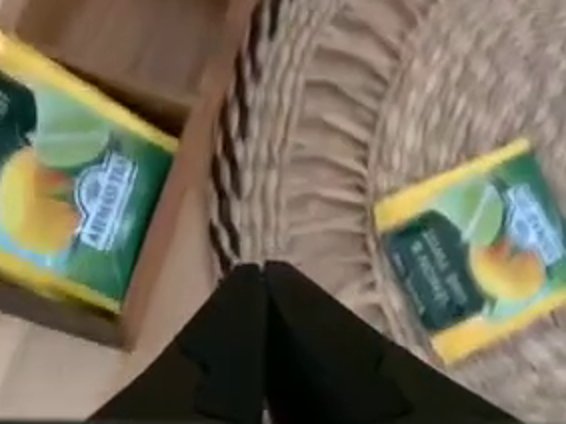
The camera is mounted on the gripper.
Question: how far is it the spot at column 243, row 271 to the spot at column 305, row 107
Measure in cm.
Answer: 17.6 cm.

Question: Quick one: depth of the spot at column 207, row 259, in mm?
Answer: 250 mm.

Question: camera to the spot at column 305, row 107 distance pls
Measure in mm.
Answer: 269 mm.

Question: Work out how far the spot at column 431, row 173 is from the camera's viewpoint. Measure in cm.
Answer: 27.4 cm.

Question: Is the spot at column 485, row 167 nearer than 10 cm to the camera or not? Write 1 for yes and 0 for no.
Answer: 0

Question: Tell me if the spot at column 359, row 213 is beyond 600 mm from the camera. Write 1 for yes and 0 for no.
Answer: 0

